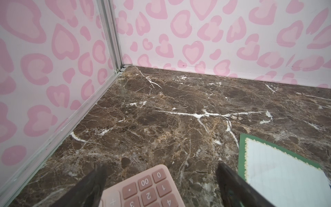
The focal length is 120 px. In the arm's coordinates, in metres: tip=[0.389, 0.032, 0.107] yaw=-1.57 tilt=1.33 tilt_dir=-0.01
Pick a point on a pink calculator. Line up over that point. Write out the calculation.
Pink calculator: pixel (148, 186)
Going straight down, the gripper lands at: (158, 198)
Offset right in the image ≈ -0.013 m
Offset up in the image ≈ 0.013 m
Image right, in the arm's axes = (cos(yaw), sin(yaw)) = (cos(-1.57), sin(-1.57)) = (0.001, -1.000)
Image up, in the arm's axes = (-sin(yaw), cos(yaw)) = (1.000, 0.001)
Move = offset right × image right + offset up × image up = -0.013 × (0.001, -1.000) + 0.013 × (1.000, 0.001) = (0.013, 0.013) m
New position = tip + move = (0.389, 0.032) + (0.013, 0.013) = (0.402, 0.045) m
Distance to move = √(0.013² + 0.013²) = 0.018 m
Lined up before moving (within 0.02 m)? 0.018 < 0.02, so yes
